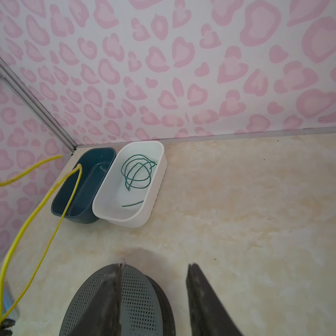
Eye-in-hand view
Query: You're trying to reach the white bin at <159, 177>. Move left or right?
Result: right
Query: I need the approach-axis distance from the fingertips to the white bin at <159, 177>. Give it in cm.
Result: approximately 38.6 centimetres
